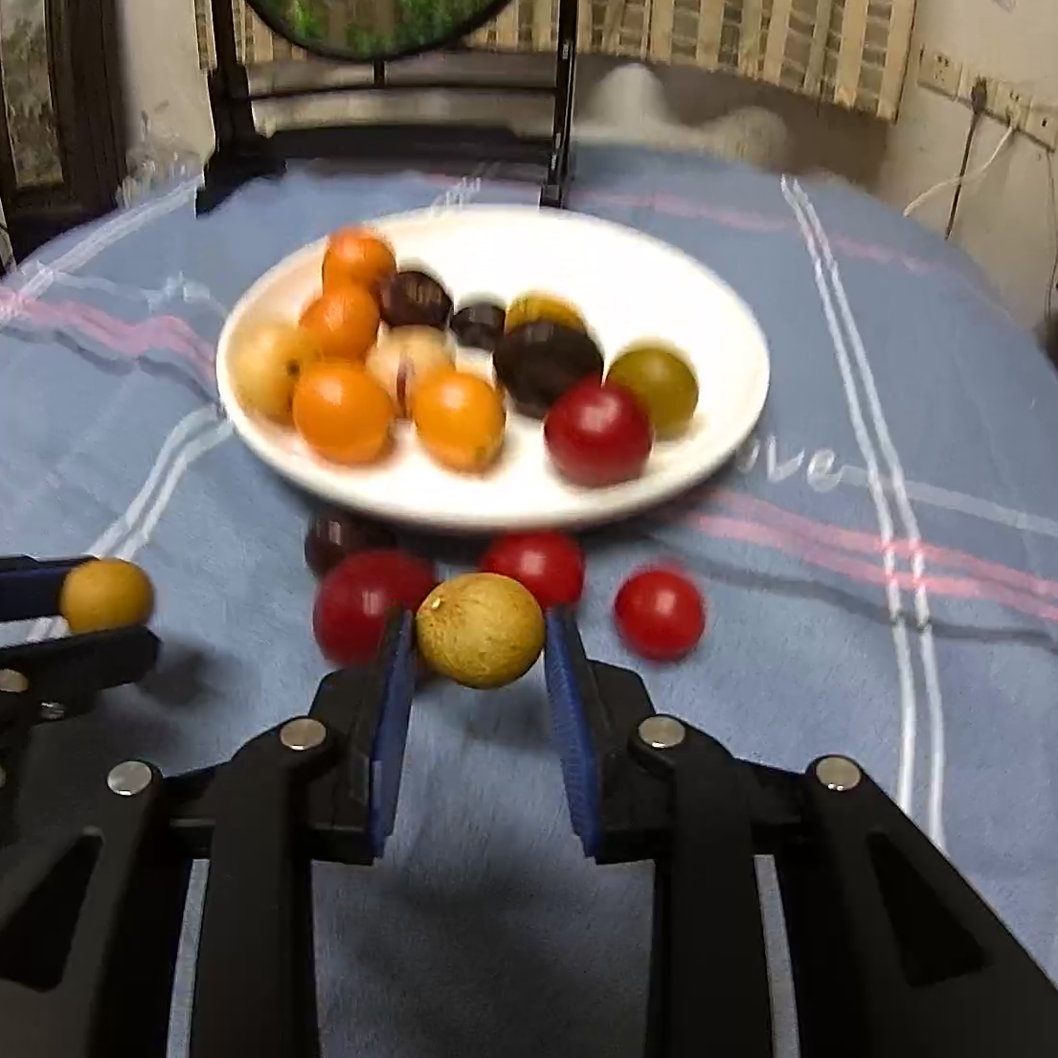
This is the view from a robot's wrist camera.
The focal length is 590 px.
Q1. Would pushing the red tomato @ <659, 610> to the right, as seen from the camera, move it toward the orange @ <345, 416>? Answer in JSON.
A1. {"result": "no"}

Q2. With zero at the image's left edge, would a horizontal ruler reading at the brighter red fruit @ <366, 589> exceed one at the red tomato @ <659, 610>? Answer in JSON.
A2. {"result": "no"}

Q3. Would a small pan to the left move the orange @ <345, 416> closer to the edge of the picture? Answer in JSON.
A3. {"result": "no"}

